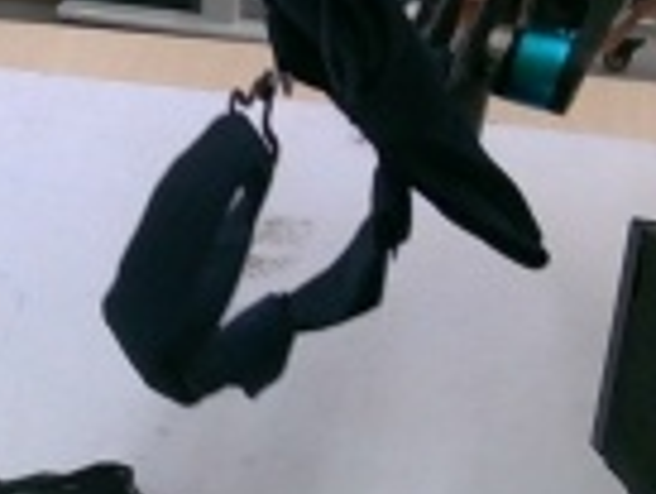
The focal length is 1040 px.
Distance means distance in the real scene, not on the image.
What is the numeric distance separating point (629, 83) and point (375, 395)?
12.58 inches

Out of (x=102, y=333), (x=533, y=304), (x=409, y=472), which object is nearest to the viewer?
(x=409, y=472)

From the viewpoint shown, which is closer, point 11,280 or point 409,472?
point 409,472

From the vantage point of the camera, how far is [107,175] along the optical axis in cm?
50.9

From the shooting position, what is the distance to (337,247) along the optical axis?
47.7 cm

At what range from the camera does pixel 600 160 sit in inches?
22.07

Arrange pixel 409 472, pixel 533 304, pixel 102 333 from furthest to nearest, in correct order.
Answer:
pixel 533 304
pixel 102 333
pixel 409 472

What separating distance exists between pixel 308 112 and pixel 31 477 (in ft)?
1.001

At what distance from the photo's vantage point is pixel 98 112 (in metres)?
0.563

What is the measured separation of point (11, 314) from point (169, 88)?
0.724ft

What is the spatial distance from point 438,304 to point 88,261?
14.8 cm

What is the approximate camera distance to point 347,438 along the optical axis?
1.241ft

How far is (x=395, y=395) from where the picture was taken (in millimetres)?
400

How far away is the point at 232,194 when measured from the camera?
0.621 ft

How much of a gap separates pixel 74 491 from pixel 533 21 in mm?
212

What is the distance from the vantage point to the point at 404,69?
0.172m

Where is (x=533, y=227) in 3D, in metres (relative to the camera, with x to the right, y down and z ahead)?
(0.037, -0.004, 0.209)

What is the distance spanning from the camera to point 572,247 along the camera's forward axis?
1.624 ft

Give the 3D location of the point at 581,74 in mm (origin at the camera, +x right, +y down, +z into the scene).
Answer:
(47, -33, 216)

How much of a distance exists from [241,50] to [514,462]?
15.06 inches

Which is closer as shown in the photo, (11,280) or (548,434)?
(548,434)

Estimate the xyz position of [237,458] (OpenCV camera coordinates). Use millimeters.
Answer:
(-32, 73, 364)
